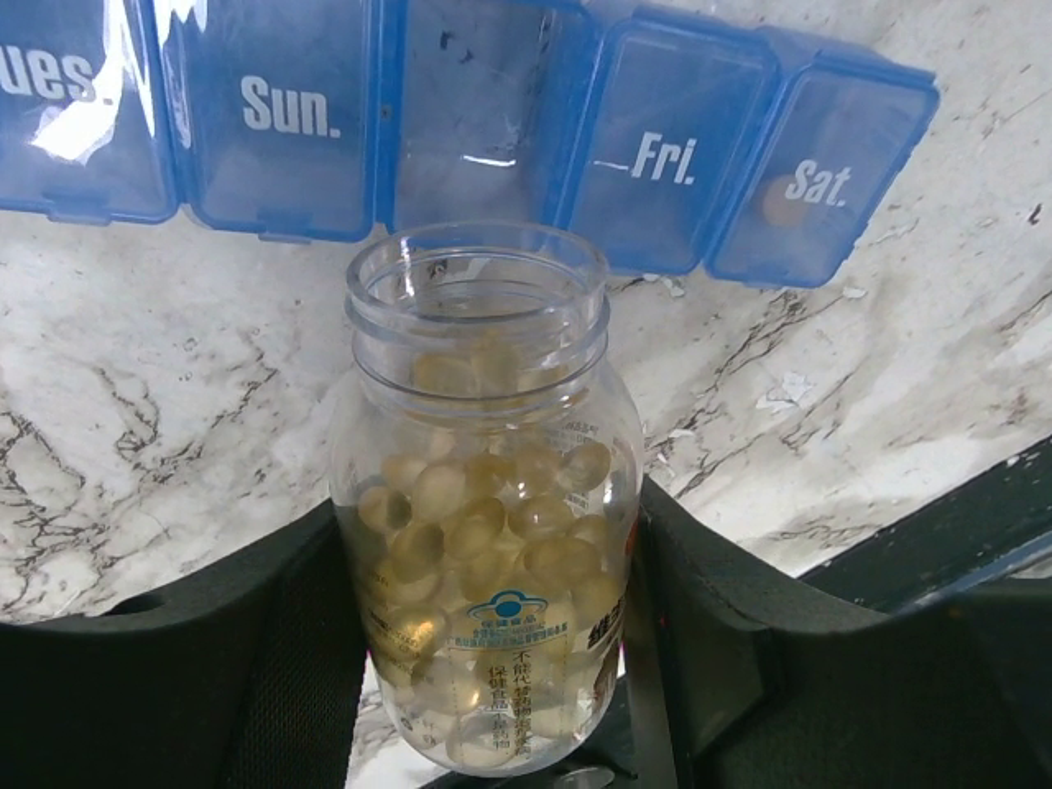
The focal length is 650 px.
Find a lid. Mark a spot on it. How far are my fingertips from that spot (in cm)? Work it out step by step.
Where the fingertips would meet: at (500, 483), depth ≈ 14.9 cm
Lid: at (272, 78), depth ≈ 8.5 cm
Forward = object depth − fingertip depth = 8.5 − 14.9 = -6.4 cm
Right of the fingertips ≈ -2.7 cm
Down from the fingertips ≈ -6.2 cm
Straight-line distance = √(forward² + right² + down²) = √((-6.4)² + (-2.7)² + (-6.2)²) = 9.3 cm
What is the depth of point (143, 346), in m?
0.132
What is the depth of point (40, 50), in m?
0.078
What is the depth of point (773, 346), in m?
0.160
